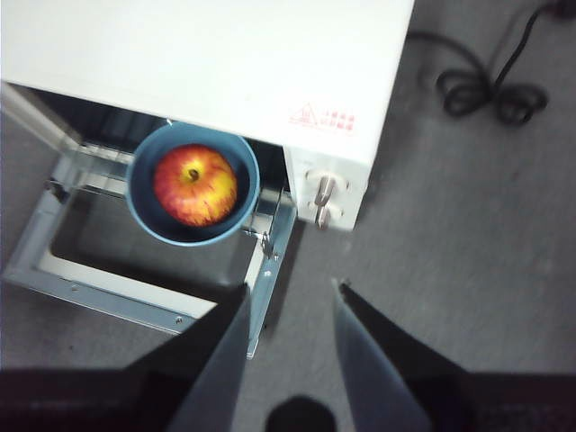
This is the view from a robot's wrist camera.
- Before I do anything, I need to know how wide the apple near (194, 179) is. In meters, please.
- 0.076 m
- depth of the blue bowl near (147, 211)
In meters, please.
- 0.366 m
